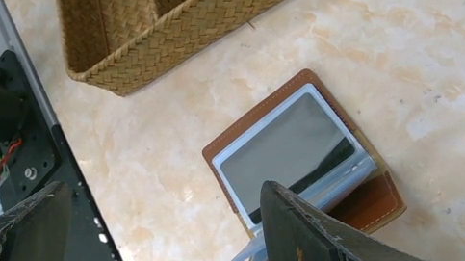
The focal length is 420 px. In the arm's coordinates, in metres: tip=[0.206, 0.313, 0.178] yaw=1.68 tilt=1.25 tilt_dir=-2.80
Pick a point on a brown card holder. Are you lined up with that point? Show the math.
Brown card holder: pixel (373, 206)
Spot straight below the gripper: (309, 225)
Offset right in the picture ≈ 0.043 m
Offset up in the picture ≈ 0.007 m
Picture right, in the arm's axes = (cos(yaw), sin(yaw)) = (cos(1.68), sin(1.68)) = (-0.109, 0.994)
Picture up, in the arm's axes = (-sin(yaw), cos(yaw)) = (-0.994, -0.109)
Move = offset right × picture right + offset up × picture up = 0.043 × (-0.109, 0.994) + 0.007 × (-0.994, -0.109) = (-0.012, 0.042) m
Goal = tip + move = (0.206, 0.313) + (-0.012, 0.042) = (0.194, 0.355) m
Distance to move = √((-0.012)² + 0.042²) = 0.044 m
Lined up (within 0.02 m)? 0.044 ≥ 0.02, so no
